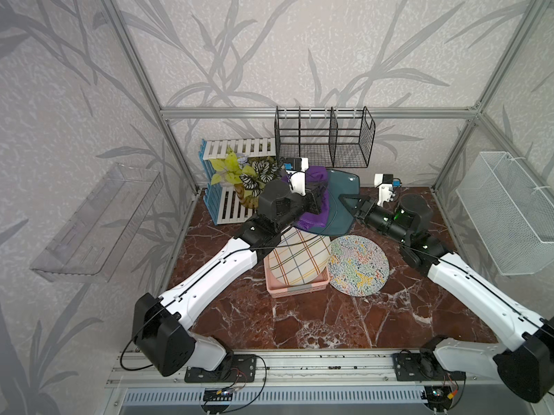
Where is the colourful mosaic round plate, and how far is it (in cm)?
(359, 266), 95.9 cm
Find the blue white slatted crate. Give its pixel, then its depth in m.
(220, 201), 1.152 m
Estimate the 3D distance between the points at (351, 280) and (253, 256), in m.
0.522
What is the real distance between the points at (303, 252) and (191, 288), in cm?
53.9
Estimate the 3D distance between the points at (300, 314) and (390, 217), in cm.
46.7
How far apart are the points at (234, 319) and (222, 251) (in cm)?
44.6
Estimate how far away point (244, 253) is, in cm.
50.6
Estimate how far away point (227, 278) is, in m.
0.491
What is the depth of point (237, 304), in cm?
87.3
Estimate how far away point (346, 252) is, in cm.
99.9
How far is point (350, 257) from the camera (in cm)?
98.8
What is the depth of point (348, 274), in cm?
93.7
